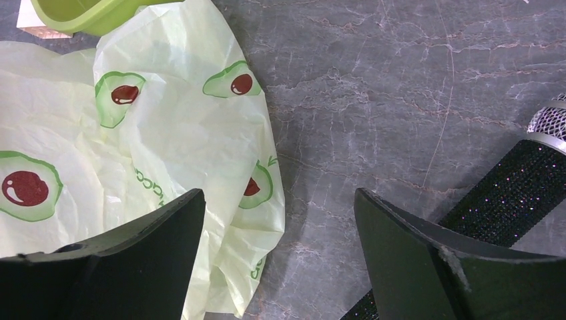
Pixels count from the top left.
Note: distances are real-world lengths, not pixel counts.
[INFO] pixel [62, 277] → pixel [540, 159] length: 23 cm
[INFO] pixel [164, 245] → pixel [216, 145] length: 13 cm
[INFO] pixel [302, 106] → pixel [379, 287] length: 19 cm
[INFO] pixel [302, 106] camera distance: 27 cm
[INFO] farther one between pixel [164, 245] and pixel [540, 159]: Pixel [540, 159]
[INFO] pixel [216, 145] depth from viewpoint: 22 cm
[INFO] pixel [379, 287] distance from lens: 11 cm
